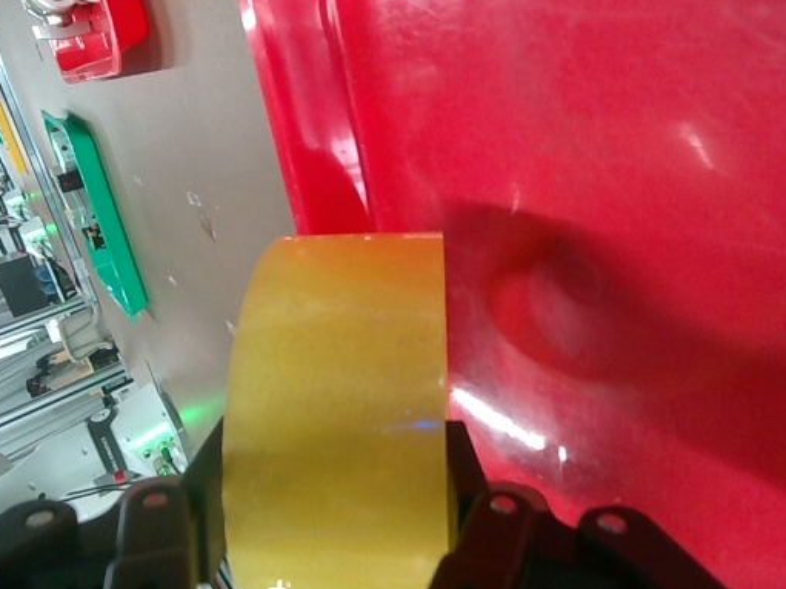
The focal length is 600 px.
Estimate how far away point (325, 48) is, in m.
0.241
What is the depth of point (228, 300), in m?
0.533
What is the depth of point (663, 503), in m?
0.184
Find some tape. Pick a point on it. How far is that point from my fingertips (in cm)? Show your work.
Where the fingertips would meet: pixel (347, 449), depth ≈ 16.4 cm
Tape: pixel (336, 371), depth ≈ 13.1 cm
Forward = object depth − fingertip depth = 13.1 − 16.4 = -3.3 cm
Right of the fingertips ≈ 0.0 cm
Down from the fingertips ≈ -2.9 cm
Straight-line distance = √(forward² + right² + down²) = √((-3.3)² + 0.0² + (-2.9)²) = 4.4 cm
